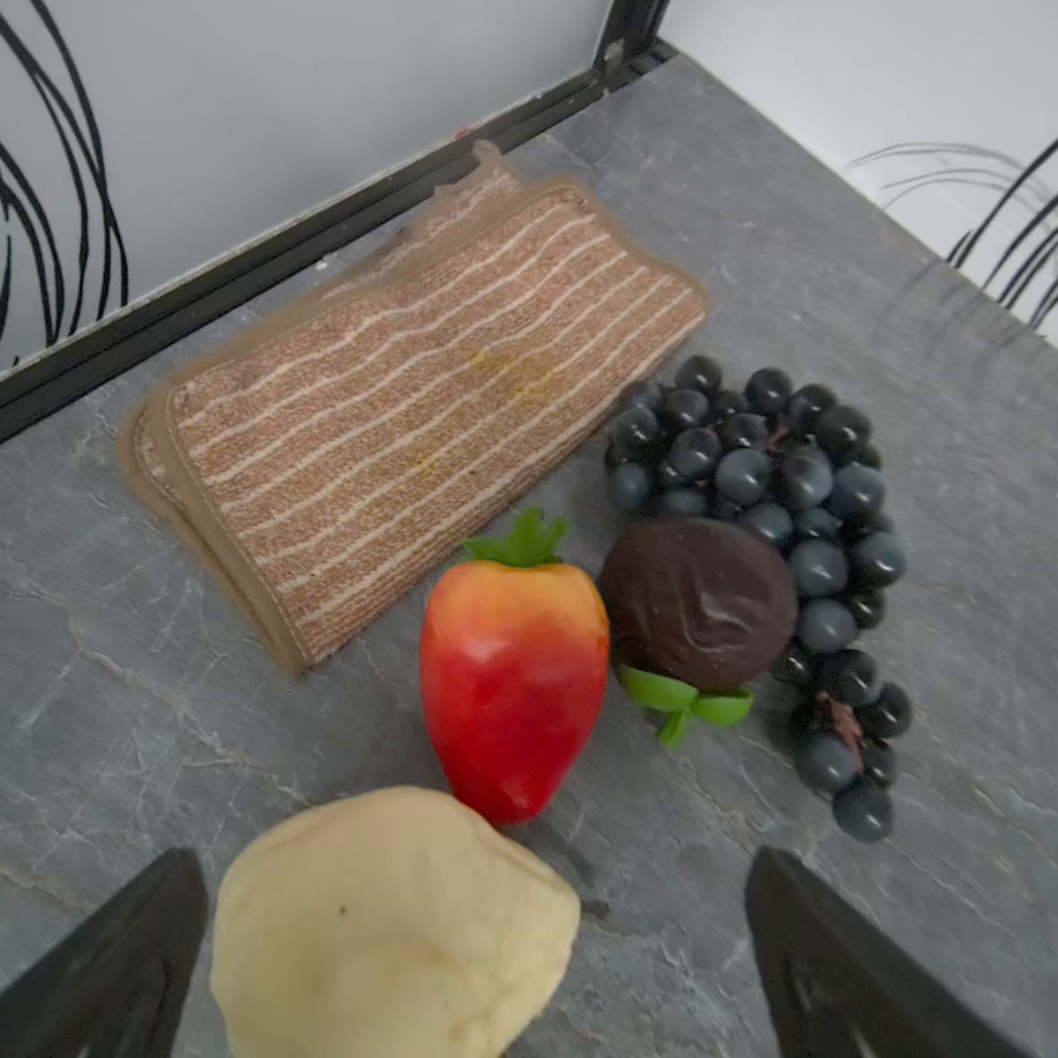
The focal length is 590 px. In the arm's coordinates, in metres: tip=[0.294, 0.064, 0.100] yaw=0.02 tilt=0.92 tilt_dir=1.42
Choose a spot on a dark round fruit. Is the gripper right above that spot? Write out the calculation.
Dark round fruit: at (862, 806)
Spot straight below the gripper: (432, 868)
Offset right in the picture ~ 0.147 m
Offset up in the picture ~ 0.013 m
Picture right, in the arm's axes = (cos(yaw), sin(yaw)) = (cos(0.02), sin(0.02)) = (1.000, 0.020)
Picture up, in the arm's axes = (-sin(yaw), cos(yaw)) = (-0.020, 1.000)
Move = offset right * picture right + offset up * picture up = 0.147 * (1.000, 0.020) + 0.013 * (-0.020, 1.000) = (0.147, 0.016) m
Goal = tip + move = (0.294, 0.064) + (0.147, 0.016) = (0.441, 0.080) m
Distance to move = sqrt(0.147**2 + 0.016**2) = 0.148 m
Lined up (within 0.02 m)? 0.148 >= 0.02, so no
